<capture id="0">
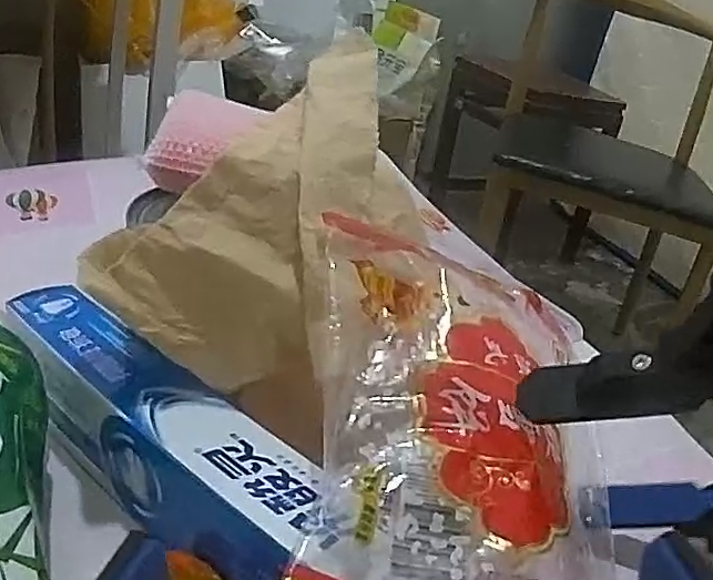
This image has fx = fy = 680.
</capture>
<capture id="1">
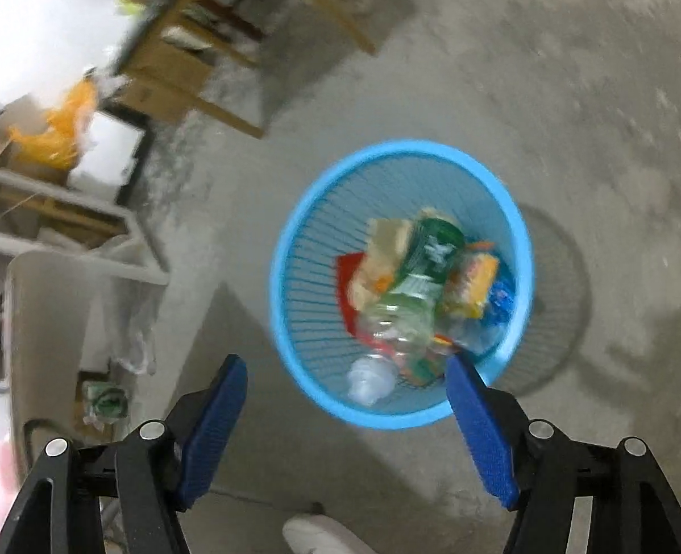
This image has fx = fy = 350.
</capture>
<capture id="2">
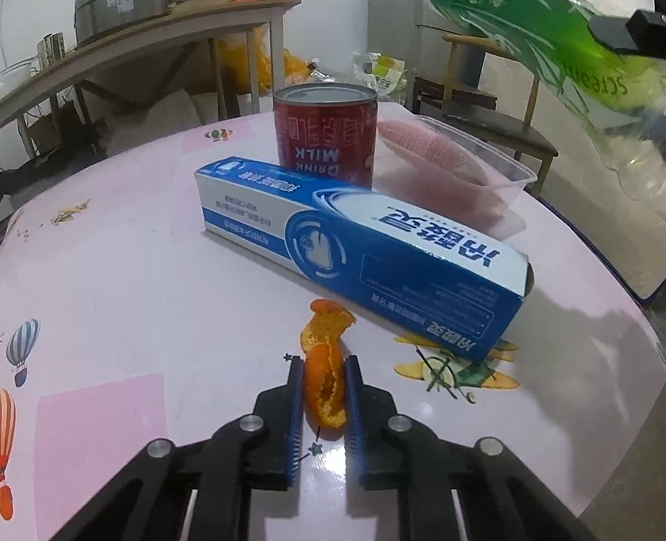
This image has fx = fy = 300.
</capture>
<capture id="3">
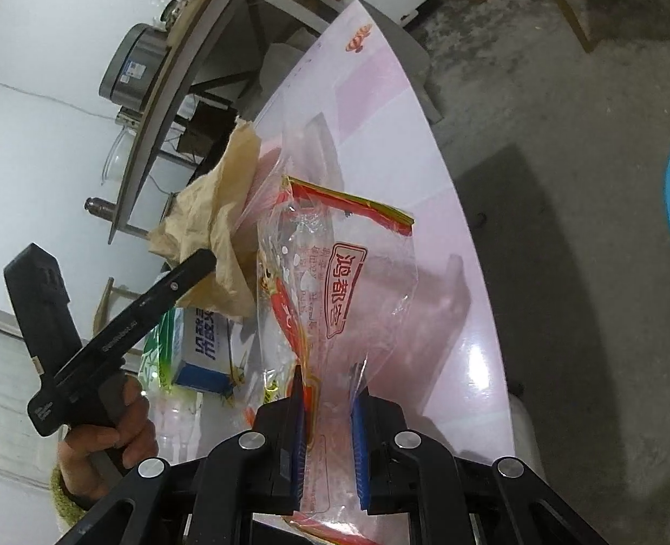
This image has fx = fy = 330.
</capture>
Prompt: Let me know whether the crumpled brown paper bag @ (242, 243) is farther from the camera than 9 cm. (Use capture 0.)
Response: Yep

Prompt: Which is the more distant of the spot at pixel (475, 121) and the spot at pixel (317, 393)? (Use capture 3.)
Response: The spot at pixel (475, 121)

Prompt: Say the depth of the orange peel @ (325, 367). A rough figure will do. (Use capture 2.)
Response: Roughly 11 cm

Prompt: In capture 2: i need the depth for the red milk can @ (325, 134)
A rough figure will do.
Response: Roughly 16 cm

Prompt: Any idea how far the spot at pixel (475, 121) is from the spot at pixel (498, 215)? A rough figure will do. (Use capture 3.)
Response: Roughly 30 cm

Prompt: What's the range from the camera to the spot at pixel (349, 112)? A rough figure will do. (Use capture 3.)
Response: Roughly 24 cm

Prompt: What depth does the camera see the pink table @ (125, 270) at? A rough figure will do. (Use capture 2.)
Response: Roughly 18 cm

